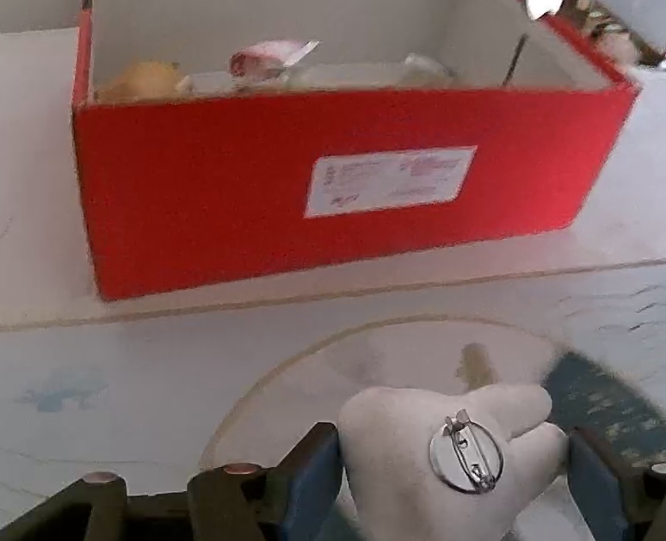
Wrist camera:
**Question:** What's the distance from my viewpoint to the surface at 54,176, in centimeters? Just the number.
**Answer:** 35.5

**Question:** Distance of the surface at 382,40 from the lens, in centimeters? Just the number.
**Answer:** 47.4

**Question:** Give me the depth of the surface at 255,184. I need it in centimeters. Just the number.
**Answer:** 27.3

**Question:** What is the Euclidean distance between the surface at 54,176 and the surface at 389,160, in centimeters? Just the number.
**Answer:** 20.3

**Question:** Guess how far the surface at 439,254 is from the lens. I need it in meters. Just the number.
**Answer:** 0.350

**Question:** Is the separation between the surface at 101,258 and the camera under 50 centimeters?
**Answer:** Yep.

